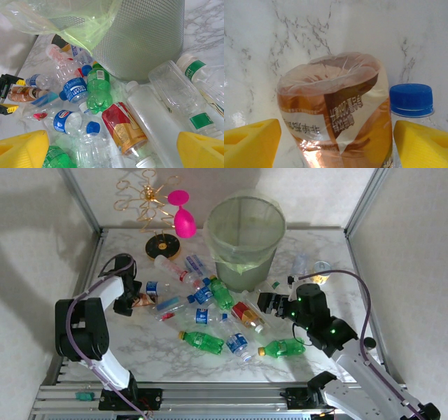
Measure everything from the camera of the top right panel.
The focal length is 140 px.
Which vertical adjustment, up or down in the camera picture, aims the jaws straight at the orange-labelled bottle located at (336, 115)?
Up, as the camera sees it.
Identify whether the end effector should move up or down in the wrist image to point at the blue-capped bottle located at (411, 99).
Up from the camera's view.
Estimate how far the blue-capped bottle located at (411, 99) sits to the left or right of the gripper tips.
That's 5.2 cm right.
Approach-axis distance from fingertips to the blue-capped bottle located at (411, 99), please.
1.0 cm in the pointing direction.
